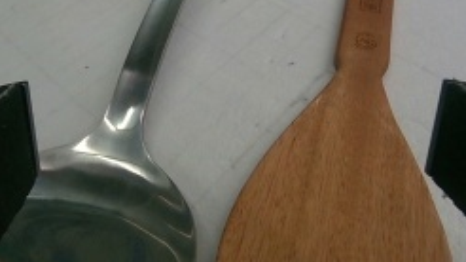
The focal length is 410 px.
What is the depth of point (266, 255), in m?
0.14
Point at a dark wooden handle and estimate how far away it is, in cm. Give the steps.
Position in the image: (364, 38)
Edge pixels: (345, 12), (390, 20)
Apparent size = √((390 − 345)² + (20 − 12)²) = 46 px
Physical size ≈ 2.2 cm
Depth = focal length × physical size ÷ apparent size = 410 × 2.2 ÷ 46 = 19.6 cm
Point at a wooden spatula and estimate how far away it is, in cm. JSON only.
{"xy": [334, 242], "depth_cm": 13.9}
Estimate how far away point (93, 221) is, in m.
0.15
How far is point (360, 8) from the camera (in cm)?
21.7
